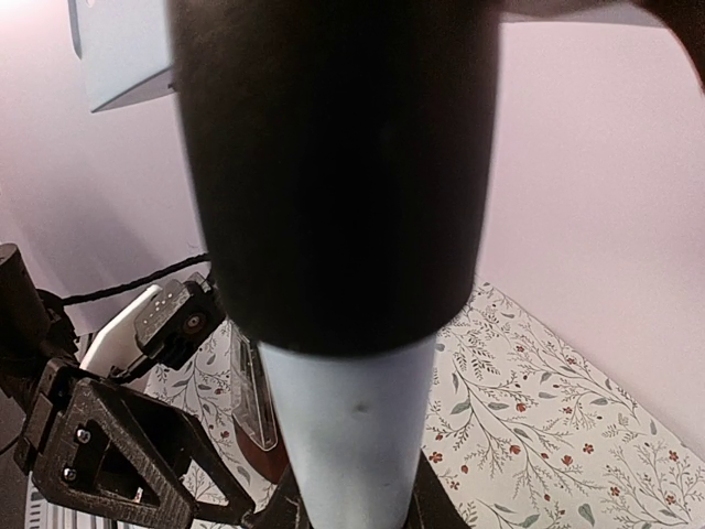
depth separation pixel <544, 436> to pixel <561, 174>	10 centimetres.
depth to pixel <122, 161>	53 centimetres.
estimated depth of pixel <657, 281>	40 centimetres.
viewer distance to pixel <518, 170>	60 centimetres.
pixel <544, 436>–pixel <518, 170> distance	44 centimetres.
